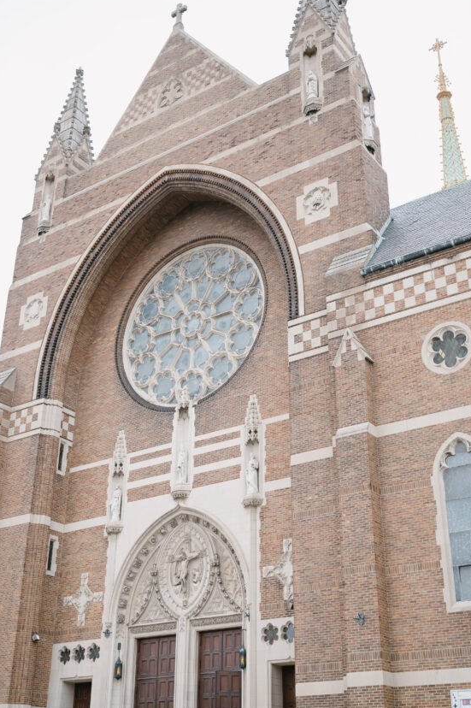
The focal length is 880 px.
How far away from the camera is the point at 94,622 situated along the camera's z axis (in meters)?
20.8

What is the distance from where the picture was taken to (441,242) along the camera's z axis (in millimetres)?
17515

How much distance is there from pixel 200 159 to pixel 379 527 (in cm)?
1192

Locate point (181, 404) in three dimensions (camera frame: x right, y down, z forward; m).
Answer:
(-1.31, 1.21, 21.53)

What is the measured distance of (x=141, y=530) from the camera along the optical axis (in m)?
20.8

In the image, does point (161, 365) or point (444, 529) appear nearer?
point (444, 529)

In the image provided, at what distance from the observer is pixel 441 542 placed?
50.0 ft

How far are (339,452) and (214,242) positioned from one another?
9.09 m

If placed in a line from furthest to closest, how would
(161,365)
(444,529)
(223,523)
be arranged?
(161,365) > (223,523) > (444,529)

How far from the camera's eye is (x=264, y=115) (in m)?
22.9

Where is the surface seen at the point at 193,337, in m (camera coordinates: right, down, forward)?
(-1.08, -0.43, 22.90)

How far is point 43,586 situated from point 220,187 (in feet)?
35.8

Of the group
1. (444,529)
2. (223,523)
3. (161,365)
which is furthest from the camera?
(161,365)

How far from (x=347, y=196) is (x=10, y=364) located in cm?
1086

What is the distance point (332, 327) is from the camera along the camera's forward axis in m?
18.2

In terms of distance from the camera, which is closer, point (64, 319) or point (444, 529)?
point (444, 529)

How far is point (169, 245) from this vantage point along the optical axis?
24.8 metres

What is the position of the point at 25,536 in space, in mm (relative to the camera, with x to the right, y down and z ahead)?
(-5132, 4452, 21637)

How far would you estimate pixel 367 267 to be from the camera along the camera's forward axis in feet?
59.6

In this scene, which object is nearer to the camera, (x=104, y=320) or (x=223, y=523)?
(x=223, y=523)

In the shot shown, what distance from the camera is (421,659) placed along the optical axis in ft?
48.1

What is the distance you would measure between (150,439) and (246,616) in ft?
18.1

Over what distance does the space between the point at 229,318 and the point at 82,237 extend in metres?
5.68
